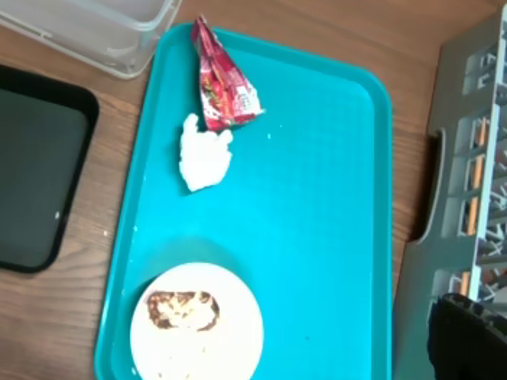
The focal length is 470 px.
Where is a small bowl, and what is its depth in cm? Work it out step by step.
Location: (195, 363)
Endpoints: (130, 333), (262, 333)
Size in pixels = 262 - 130 = 132 px
Actual size ≈ 12.3 cm
Distance from the camera = focal length * actual size / size in pixels = 470 * 12.3 / 132 = 43.8 cm
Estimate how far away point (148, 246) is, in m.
0.474
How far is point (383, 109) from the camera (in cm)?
59.3
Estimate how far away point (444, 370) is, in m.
0.090
